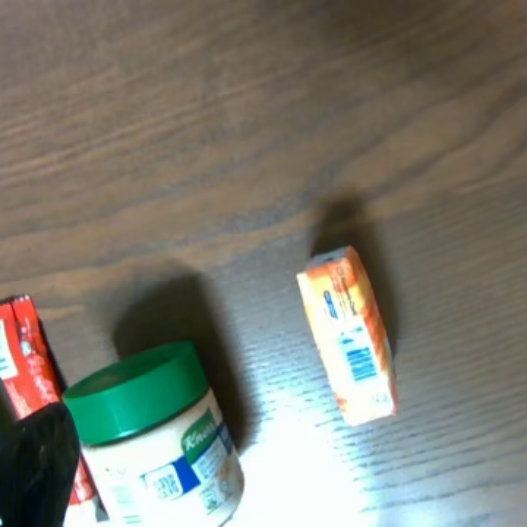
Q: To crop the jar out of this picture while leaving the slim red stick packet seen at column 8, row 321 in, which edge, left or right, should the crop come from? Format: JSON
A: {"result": "right"}
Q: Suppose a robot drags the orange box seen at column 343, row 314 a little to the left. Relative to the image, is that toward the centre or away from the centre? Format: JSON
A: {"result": "toward the centre"}
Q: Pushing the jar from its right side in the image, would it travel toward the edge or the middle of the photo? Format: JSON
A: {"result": "the edge"}
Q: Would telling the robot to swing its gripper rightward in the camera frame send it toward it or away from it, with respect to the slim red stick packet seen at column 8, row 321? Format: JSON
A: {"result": "away from it"}
